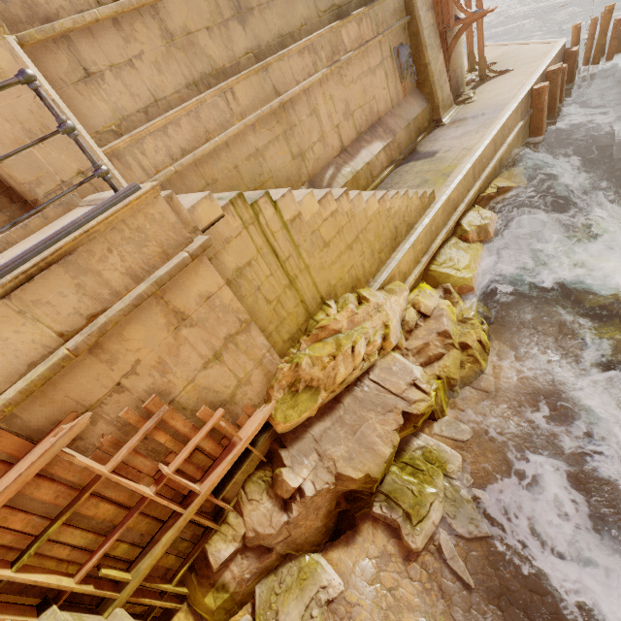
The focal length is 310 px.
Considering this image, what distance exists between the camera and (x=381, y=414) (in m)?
4.78

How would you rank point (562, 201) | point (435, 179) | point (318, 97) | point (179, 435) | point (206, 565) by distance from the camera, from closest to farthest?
point (179, 435) < point (206, 565) < point (318, 97) < point (435, 179) < point (562, 201)

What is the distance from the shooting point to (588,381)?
4.97m

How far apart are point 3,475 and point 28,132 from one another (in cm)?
394

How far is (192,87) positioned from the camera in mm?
5695

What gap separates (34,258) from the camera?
2.46m

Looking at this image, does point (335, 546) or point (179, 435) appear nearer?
point (179, 435)

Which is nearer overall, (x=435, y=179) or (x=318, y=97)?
(x=318, y=97)

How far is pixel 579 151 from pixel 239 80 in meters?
11.6

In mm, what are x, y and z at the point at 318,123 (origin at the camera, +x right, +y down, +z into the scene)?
(205, -4653, 7734)

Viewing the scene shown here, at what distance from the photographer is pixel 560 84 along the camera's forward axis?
1102 cm

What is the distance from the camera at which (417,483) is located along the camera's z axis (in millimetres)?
4457

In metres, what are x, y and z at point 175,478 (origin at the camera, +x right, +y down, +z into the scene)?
(-1.55, 1.93, 3.56)

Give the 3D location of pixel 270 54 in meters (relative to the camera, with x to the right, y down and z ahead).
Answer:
(-0.86, -5.48, 6.65)

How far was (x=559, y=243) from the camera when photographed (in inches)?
321

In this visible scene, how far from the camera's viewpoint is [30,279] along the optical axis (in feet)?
8.12

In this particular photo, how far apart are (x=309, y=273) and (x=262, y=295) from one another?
36.2 inches

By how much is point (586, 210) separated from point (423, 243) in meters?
5.54

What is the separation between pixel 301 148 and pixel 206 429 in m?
6.60

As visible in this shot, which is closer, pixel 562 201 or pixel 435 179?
pixel 435 179

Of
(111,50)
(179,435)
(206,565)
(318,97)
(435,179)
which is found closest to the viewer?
(179,435)

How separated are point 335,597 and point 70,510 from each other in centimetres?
326

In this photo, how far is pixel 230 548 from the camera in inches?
160
